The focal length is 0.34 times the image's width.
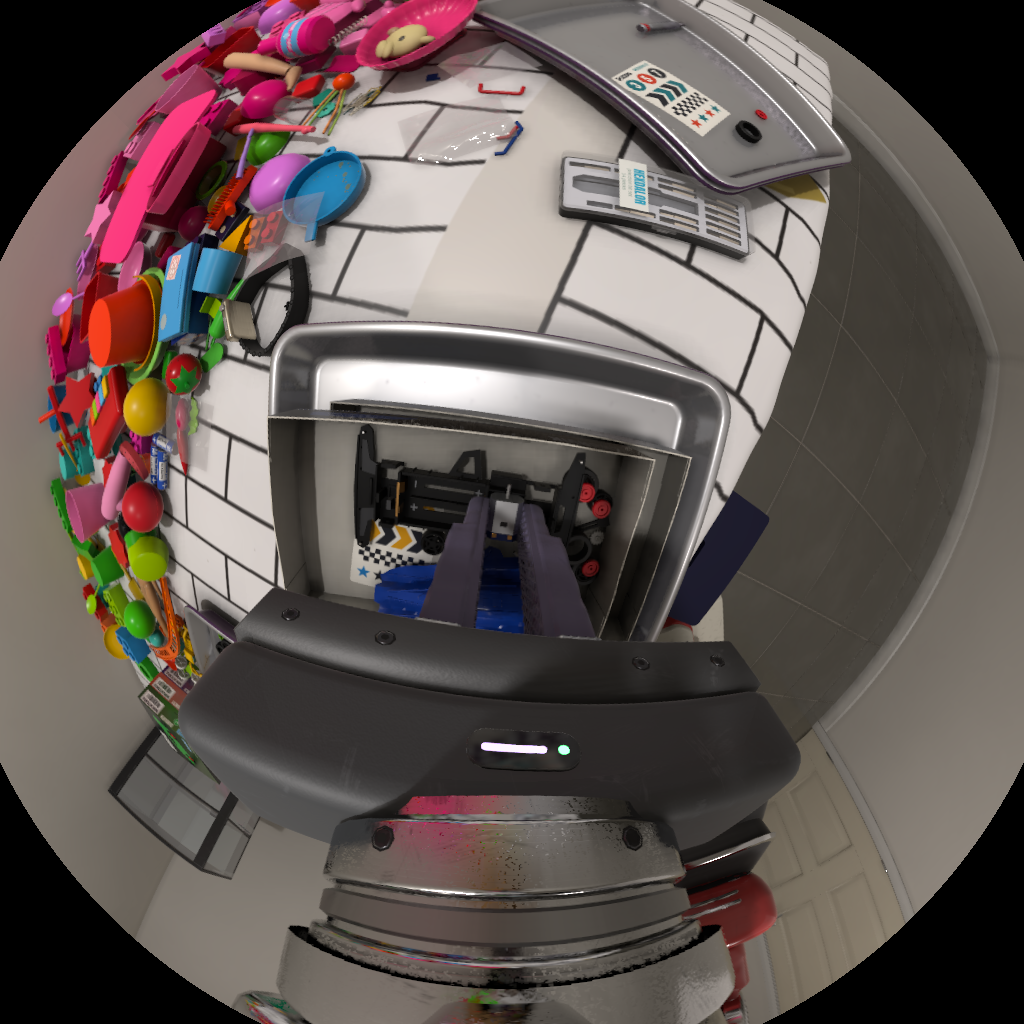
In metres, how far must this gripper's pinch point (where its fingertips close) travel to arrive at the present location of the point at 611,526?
0.08

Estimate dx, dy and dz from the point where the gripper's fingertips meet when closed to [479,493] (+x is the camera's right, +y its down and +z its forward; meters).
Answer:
(-0.016, -0.016, 0.008)

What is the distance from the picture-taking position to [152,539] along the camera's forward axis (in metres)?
0.26

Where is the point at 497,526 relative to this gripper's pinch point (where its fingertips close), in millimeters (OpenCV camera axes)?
(-4, 4, -7)

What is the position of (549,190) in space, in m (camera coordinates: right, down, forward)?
(0.027, -0.227, 0.167)

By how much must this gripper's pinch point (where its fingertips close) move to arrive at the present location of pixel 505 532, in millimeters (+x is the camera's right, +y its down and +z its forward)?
(1, 8, -6)

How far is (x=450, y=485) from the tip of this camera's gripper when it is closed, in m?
0.04

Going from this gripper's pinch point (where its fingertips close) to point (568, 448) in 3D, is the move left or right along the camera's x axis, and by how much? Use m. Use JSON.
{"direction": "right", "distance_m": 0.042}

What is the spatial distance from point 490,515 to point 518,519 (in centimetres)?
1.7

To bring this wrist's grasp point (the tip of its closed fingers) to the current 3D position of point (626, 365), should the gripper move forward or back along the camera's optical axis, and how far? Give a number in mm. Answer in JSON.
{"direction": "back", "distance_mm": 27}

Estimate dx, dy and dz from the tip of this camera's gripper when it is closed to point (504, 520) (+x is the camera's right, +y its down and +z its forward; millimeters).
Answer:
(1, 1, -9)

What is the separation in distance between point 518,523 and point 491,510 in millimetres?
18

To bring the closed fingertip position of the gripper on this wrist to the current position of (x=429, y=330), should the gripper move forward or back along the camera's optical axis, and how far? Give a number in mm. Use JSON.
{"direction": "back", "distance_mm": 32}

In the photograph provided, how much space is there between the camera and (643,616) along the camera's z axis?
0.833 ft

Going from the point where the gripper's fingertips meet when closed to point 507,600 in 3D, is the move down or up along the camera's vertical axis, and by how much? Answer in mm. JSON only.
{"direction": "down", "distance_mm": 51}

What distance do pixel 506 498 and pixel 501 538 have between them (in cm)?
2.4

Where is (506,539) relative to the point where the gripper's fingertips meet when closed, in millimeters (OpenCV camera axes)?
(2, 12, -4)

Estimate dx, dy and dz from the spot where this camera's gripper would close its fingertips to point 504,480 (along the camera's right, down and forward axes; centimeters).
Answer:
(0.0, -2.4, 0.5)

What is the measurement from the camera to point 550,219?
0.18m

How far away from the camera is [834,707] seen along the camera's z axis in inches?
42.52
